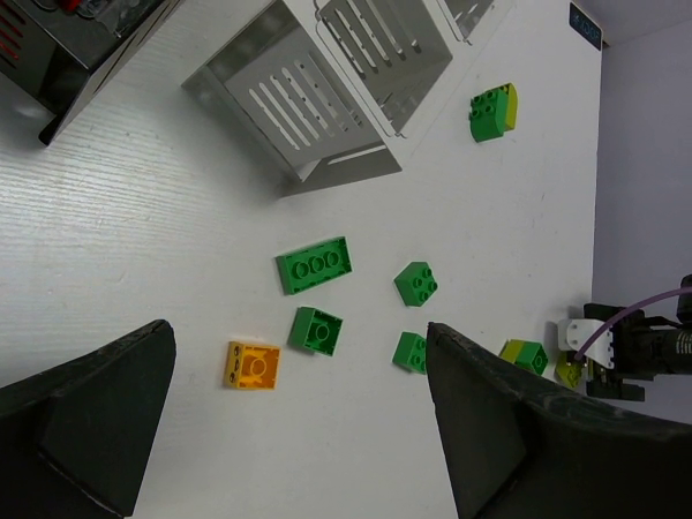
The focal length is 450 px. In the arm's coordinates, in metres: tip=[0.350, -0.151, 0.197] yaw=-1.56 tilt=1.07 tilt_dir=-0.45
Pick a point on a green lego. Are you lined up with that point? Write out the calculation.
Green lego: at (306, 268)
Where the gripper would land if it went straight down: (130, 310)
Offset right in the image ≈ 0.131 m
Offset up in the image ≈ 0.031 m
Image right, in the arm's axes = (cos(yaw), sin(yaw)) = (cos(-1.56), sin(-1.56)) = (0.011, -1.000)
Image up, in the arm's axes = (-sin(yaw), cos(yaw)) = (1.000, 0.011)
Move = offset right × image right + offset up × image up = 0.131 × (0.011, -1.000) + 0.031 × (1.000, 0.011) = (0.032, -0.131) m
New position = tip + move = (0.350, -0.151) + (0.032, -0.131) = (0.382, -0.282) m
Length of the move = √(0.032² + (-0.131)²) = 0.135 m
Lined up (within 0.02 m)? 0.135 ≥ 0.02, so no
